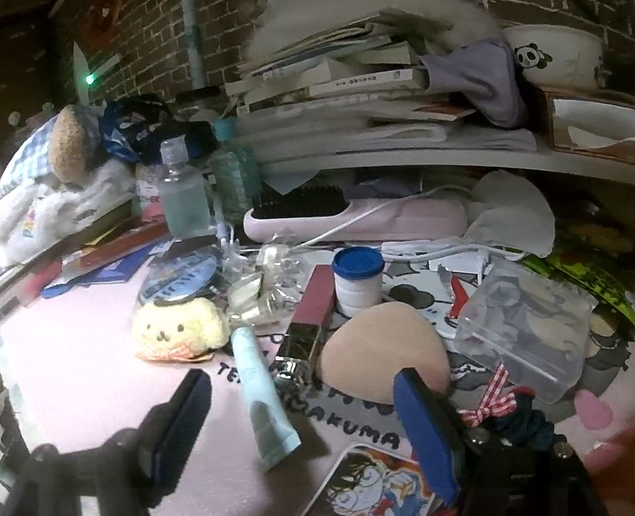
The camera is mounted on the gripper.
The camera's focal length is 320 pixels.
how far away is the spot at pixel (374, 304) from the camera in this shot 0.182 m.
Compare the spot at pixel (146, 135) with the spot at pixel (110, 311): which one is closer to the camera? The spot at pixel (110, 311).
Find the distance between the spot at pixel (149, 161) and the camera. 0.298 m.
